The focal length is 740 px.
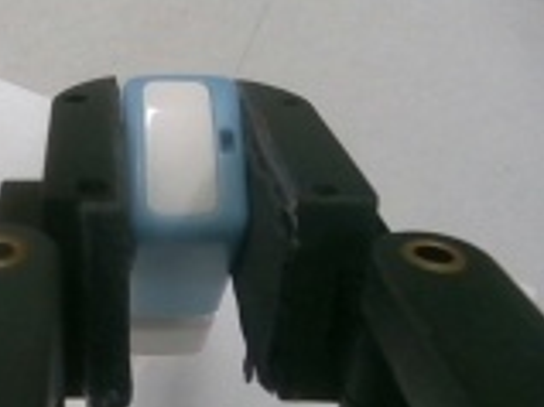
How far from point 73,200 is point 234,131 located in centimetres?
3.0

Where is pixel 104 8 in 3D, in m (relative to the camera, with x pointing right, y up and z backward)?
(-0.046, 0.054, -0.200)

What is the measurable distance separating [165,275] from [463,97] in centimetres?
13.3

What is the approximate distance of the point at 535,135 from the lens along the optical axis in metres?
0.214

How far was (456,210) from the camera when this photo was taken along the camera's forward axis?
194mm

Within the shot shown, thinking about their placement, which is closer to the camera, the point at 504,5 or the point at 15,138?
the point at 15,138

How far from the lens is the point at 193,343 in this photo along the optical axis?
12.7 centimetres

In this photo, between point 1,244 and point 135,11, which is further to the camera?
point 135,11

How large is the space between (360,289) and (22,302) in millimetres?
41

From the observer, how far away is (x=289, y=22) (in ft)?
0.702

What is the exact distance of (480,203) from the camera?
19.7cm

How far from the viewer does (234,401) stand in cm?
15.5

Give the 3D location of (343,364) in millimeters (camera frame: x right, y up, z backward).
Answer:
(8, -20, -94)

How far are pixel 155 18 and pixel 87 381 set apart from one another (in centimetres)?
13.6

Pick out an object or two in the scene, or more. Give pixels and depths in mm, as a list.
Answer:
- small light-blue stamp [179,172]: 101 mm

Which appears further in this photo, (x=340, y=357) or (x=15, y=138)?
(x=15, y=138)

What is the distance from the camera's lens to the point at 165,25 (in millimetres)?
203

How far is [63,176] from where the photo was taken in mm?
87
